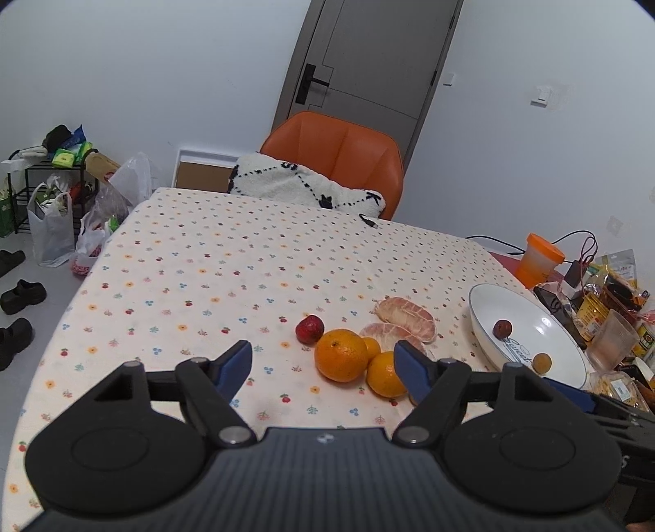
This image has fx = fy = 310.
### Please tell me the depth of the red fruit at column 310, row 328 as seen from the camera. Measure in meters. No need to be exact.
About 0.26 m from the camera.

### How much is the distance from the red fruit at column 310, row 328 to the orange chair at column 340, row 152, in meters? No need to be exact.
Around 0.86 m.

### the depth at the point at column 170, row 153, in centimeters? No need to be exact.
Maybe 146 cm.

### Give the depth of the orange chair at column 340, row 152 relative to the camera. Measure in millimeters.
Approximately 981 mm.

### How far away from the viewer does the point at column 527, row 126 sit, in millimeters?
The depth is 977 mm.

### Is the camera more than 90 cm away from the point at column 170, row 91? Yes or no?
Yes

